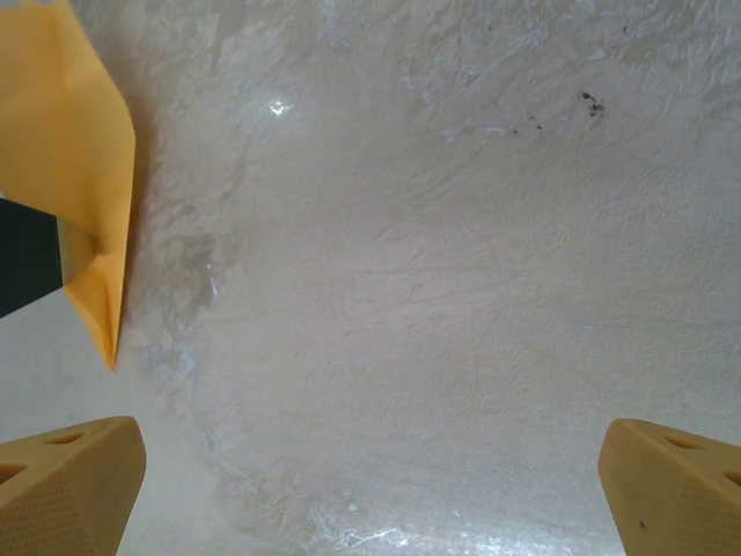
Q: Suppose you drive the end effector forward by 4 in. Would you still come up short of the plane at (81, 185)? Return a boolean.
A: True
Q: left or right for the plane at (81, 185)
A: left
